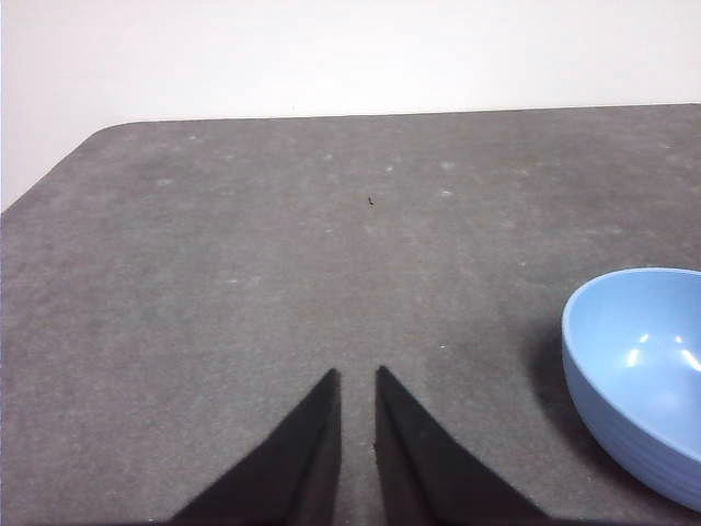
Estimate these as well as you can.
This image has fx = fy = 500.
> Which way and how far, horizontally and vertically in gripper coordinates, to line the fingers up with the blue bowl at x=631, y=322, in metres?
right 0.153 and down 0.059
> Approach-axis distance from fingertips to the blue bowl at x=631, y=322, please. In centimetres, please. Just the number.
14.8
